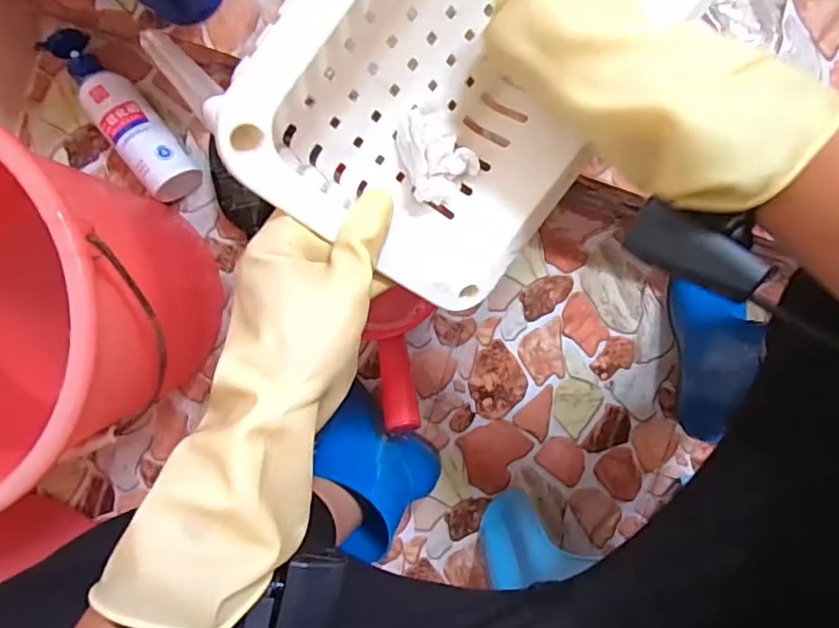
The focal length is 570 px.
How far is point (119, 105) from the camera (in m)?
0.646
